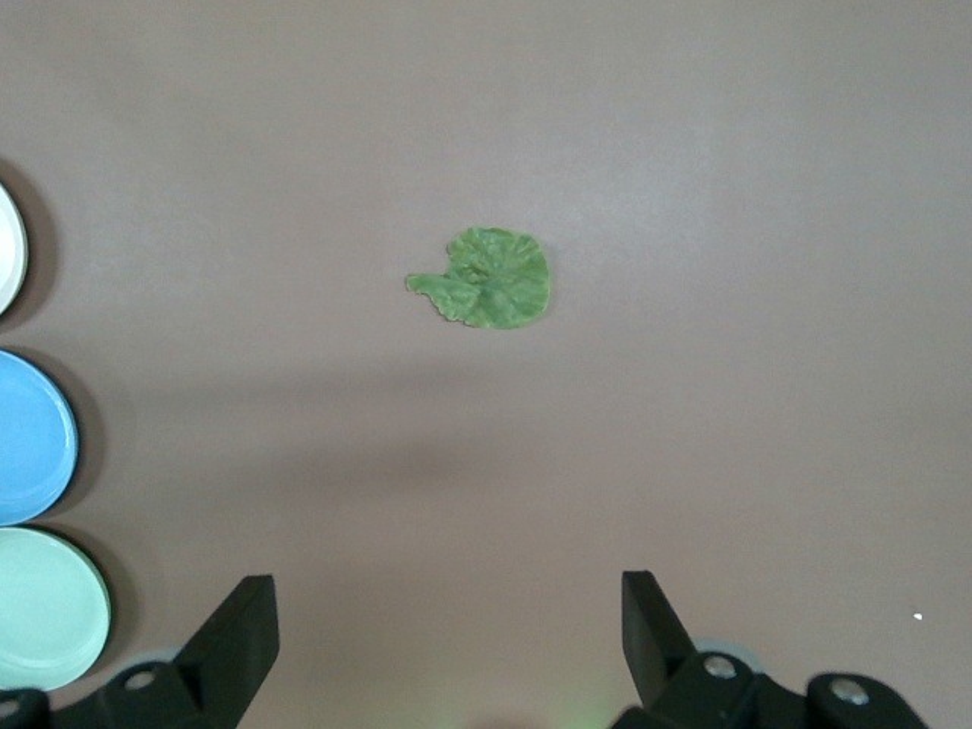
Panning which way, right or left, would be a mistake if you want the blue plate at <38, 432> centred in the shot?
Right.
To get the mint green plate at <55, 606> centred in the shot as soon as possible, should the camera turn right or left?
Left.
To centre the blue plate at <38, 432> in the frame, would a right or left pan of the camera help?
Left.
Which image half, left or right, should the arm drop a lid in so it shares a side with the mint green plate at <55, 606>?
Left.
